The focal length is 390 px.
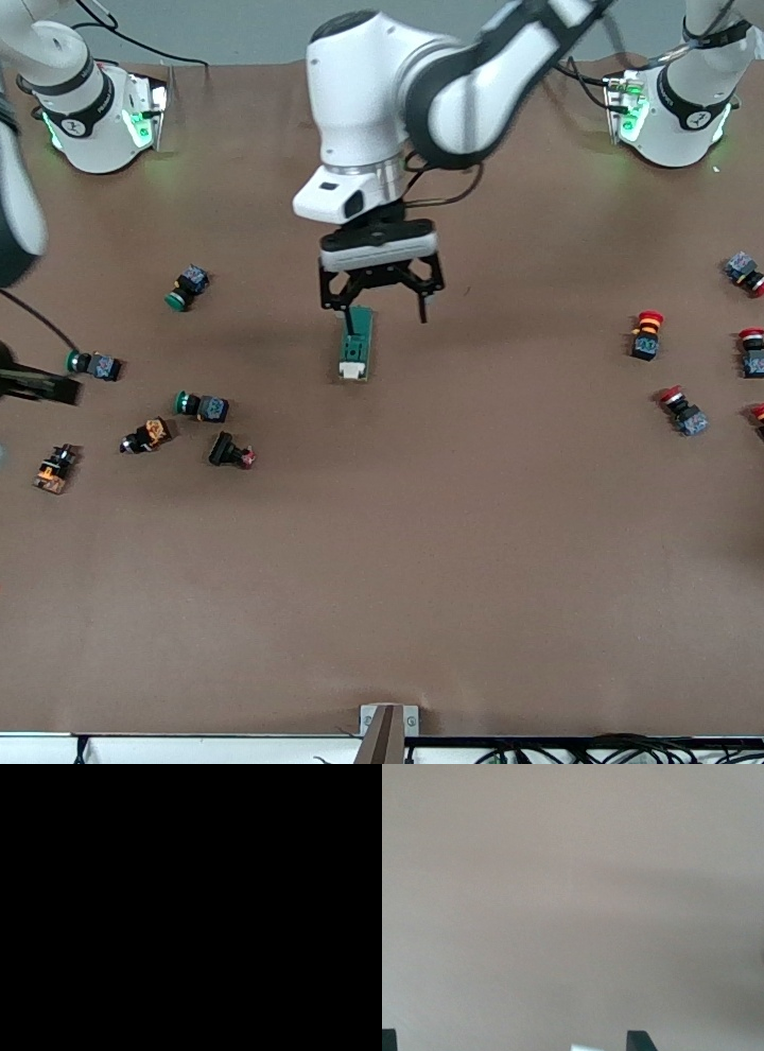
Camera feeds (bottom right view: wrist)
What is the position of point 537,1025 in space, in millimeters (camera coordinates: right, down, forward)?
(-29, 96, 320)

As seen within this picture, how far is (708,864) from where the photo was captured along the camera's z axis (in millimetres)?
418

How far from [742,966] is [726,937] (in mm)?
30

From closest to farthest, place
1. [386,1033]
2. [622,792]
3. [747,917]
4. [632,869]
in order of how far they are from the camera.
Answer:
1. [386,1033]
2. [747,917]
3. [632,869]
4. [622,792]

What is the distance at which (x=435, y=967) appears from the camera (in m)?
0.344

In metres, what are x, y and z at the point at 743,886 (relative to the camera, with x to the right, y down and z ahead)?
(0.167, -0.021, 0.404)

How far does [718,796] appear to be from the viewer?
476 millimetres

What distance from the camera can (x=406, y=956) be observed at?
0.348m

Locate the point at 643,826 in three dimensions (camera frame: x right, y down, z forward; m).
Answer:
(0.078, -0.091, 0.446)

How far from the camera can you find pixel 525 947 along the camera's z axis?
35.8cm

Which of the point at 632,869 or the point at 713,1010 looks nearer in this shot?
the point at 713,1010

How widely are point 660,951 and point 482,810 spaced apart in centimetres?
25.6

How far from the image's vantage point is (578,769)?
1.633ft

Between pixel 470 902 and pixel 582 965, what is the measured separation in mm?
127

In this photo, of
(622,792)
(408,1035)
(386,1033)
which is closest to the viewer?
(386,1033)

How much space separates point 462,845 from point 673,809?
244 millimetres

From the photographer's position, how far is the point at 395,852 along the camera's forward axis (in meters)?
0.415

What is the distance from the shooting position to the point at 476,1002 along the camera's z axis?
32.8 cm

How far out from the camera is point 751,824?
1.483 ft

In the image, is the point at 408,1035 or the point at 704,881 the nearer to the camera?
the point at 408,1035

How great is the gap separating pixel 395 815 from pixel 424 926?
16.6 centimetres

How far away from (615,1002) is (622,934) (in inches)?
2.60
